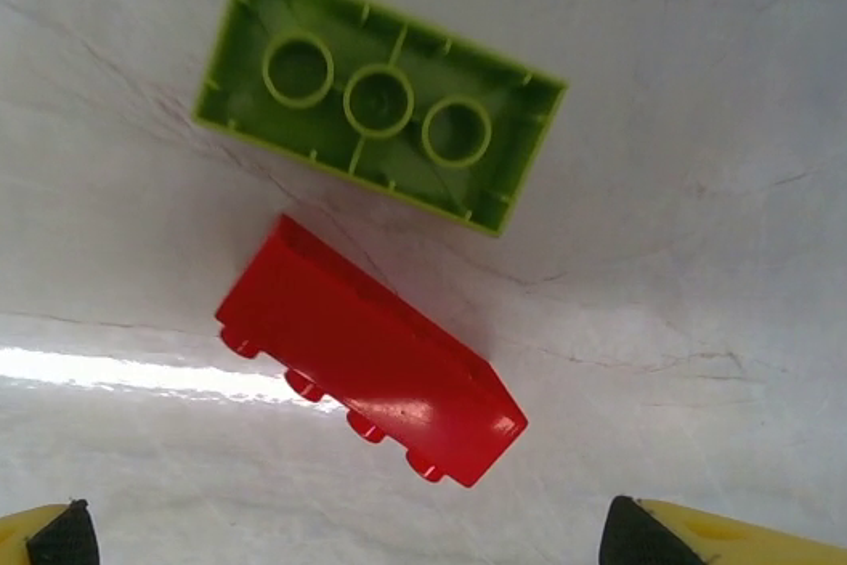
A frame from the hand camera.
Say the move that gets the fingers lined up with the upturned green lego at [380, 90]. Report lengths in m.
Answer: 0.01 right / 0.05 up
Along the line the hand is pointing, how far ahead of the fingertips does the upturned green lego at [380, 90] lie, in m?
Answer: 0.06
